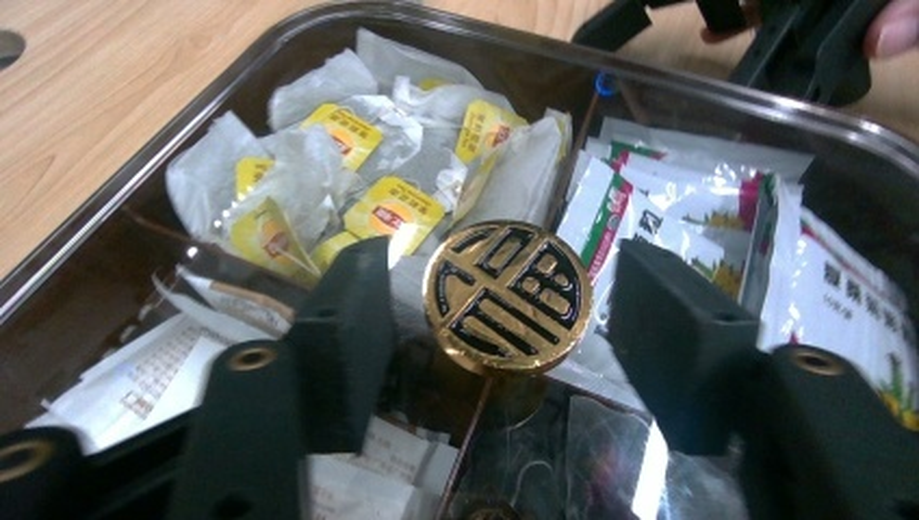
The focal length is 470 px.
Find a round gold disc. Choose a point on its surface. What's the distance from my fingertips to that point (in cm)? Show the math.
Where the fingertips would meet: pixel (499, 291), depth: about 11.4 cm
Round gold disc: pixel (506, 276), depth: about 9.4 cm
Forward = object depth - fingertip depth = 9.4 - 11.4 = -2.0 cm
Right of the fingertips: about 0.0 cm
Down from the fingertips: about -0.4 cm
Straight-line distance = sqrt(forward^2 + right^2 + down^2) = sqrt((-2.0)^2 + 0.0^2 + (-0.4)^2) = 2.0 cm
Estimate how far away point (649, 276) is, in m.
0.084
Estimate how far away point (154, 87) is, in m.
0.258
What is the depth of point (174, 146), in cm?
15.3
